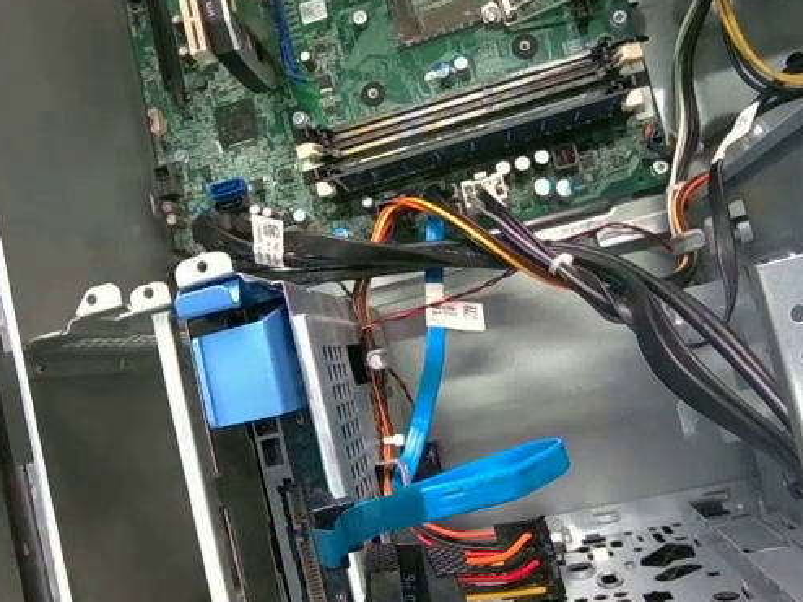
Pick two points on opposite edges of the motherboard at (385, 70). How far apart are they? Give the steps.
True size ≈ 24.6 cm
Opposite edges: (144, 90), (640, 50)
Size in pixels = sqrt((640 - 144)^2 + (90 - 50)^2) = 498 px
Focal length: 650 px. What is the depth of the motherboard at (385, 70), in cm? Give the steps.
Distance from the camera = focal length * true size / size in pixels = 650 * 24.6 / 498 = 32.1 cm
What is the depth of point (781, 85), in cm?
25.4
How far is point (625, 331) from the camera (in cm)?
30.8
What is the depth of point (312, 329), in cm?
19.5
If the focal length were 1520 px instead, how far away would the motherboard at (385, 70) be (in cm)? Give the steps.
Distance from the camera = focal length * true size / size in pixels = 1520 * 24.6 / 498 = 75.1 cm
